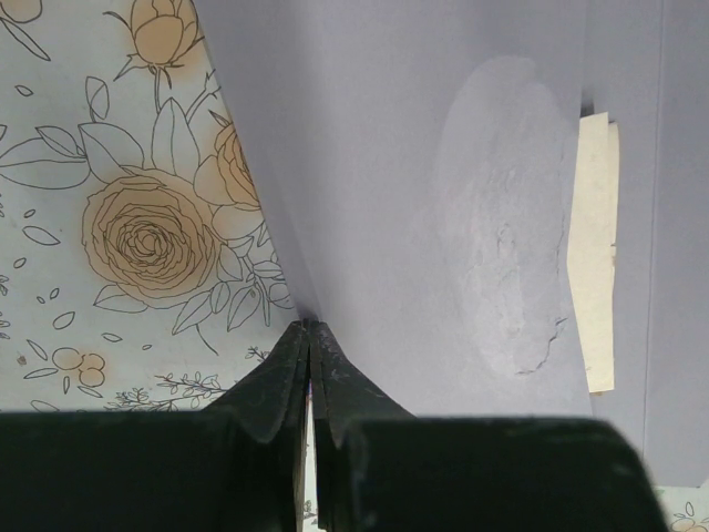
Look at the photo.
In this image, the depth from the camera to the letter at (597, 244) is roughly 15 centimetres.
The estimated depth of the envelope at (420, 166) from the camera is 13 centimetres.
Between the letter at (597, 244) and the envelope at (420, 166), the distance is 6 centimetres.
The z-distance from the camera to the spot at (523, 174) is 14 centimetres.
